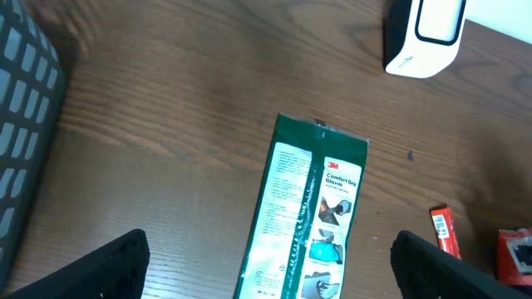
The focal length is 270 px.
Q1. Suppose the pale green packet at 303,218 gets carried past the red packet at 442,214 to its far side. Would it go right or left across the image?
A1. right

Q2. Annotating this image, I draw a line starting at the gripper and ending at the pale green packet at 303,218. Does it head right or left?
A2. right

Q3. If I nudge the red packet at 442,214 horizontally to increase its separation from the gripper, does it move right or left?
A3. right

